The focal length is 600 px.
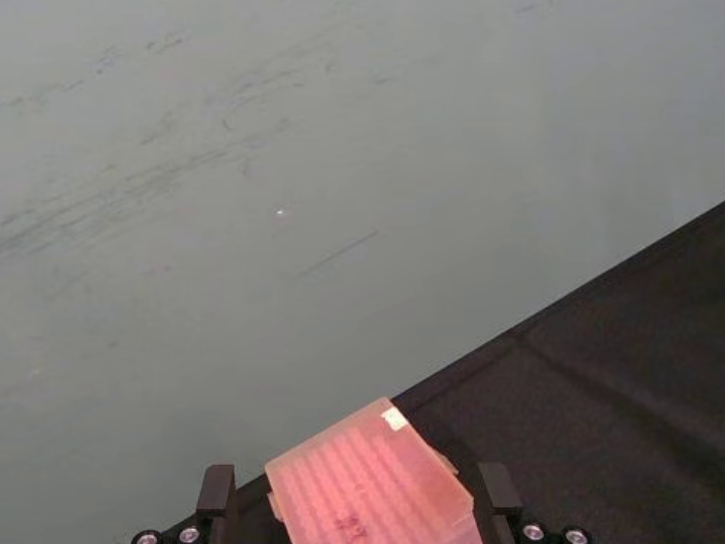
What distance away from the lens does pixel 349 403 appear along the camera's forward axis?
2.755 feet

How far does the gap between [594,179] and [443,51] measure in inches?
12.58

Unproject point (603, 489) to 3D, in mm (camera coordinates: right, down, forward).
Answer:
(117, 106, 303)

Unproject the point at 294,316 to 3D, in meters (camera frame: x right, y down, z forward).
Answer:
(-0.088, 0.057, 0.771)

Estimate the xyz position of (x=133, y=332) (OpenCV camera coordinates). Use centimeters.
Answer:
(-27.0, 7.2, 69.0)

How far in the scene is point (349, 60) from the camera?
71.6 centimetres

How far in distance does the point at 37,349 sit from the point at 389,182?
466 millimetres

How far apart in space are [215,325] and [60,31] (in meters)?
0.369

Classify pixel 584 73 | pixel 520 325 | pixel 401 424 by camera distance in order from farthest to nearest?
pixel 584 73, pixel 520 325, pixel 401 424

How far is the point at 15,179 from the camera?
60.4 centimetres

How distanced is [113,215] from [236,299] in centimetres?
17.7

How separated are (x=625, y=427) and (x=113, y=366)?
0.562 m

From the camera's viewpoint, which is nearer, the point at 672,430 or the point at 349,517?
the point at 349,517

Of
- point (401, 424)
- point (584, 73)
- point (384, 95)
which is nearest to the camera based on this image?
point (401, 424)

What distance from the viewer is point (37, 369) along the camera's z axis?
65.5 cm

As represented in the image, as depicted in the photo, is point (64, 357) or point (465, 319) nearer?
point (64, 357)

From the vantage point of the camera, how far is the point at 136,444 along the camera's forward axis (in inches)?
28.50

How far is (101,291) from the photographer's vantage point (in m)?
0.665

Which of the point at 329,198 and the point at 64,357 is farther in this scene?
the point at 329,198

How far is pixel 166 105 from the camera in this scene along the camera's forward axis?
0.647 m

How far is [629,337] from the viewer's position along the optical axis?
1.299 ft

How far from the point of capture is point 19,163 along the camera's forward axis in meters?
0.601

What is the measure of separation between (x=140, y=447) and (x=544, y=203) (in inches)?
25.32
